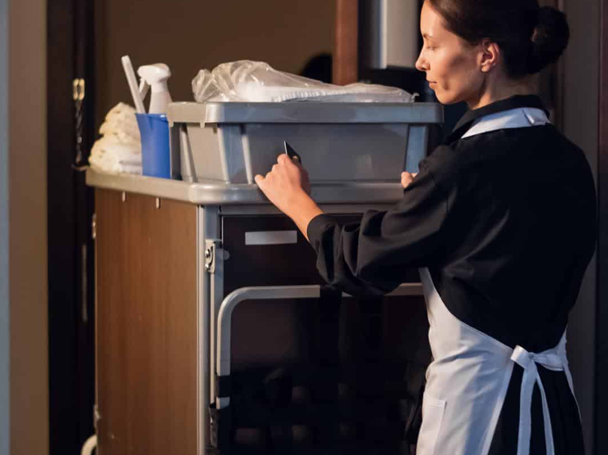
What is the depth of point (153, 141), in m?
2.438
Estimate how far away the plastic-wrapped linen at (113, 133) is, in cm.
267.0
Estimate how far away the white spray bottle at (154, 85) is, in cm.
244.9
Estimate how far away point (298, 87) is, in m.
2.248
